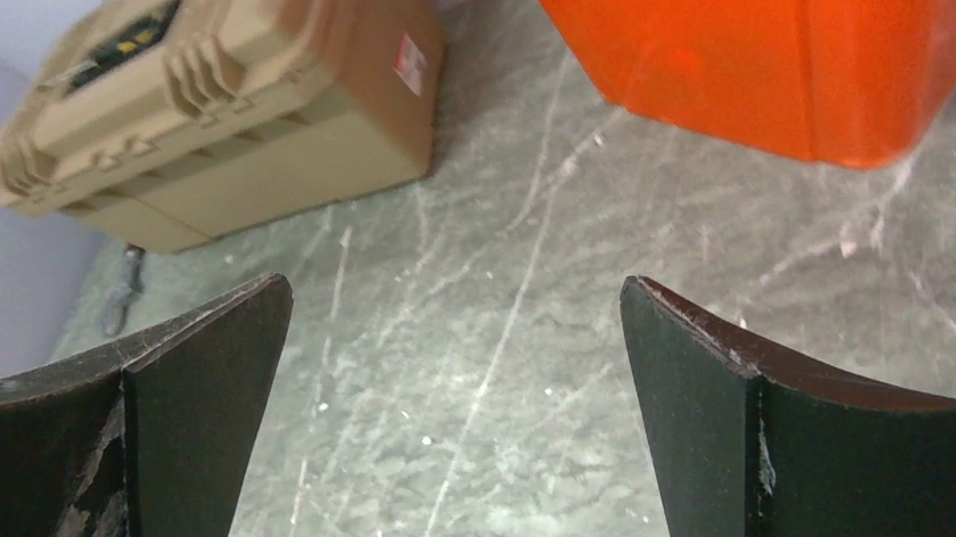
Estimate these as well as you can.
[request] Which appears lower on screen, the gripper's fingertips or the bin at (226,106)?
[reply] In the image, the gripper's fingertips appear lower than the bin at (226,106).
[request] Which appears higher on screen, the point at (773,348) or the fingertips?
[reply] In the picture, the fingertips appear higher than the point at (773,348).
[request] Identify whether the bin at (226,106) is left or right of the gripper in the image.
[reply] Left, judging by the image.
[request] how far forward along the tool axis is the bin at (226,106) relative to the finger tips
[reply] 255mm ahead.
